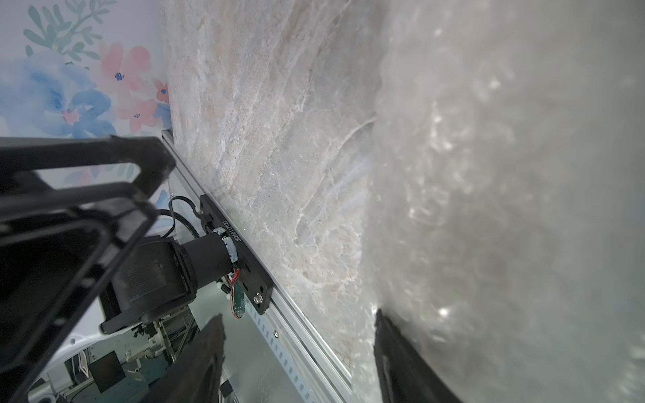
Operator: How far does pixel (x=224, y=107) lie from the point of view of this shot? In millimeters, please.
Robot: 267 millimeters
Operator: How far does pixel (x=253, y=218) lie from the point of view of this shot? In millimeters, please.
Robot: 281 millimeters
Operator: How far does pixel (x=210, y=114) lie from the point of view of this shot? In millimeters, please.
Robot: 297 millimeters
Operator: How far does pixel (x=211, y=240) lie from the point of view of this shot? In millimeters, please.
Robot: 318 millimeters
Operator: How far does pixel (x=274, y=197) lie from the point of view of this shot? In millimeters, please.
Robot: 236 millimeters
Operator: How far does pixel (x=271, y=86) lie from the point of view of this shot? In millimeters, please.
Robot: 197 millimeters
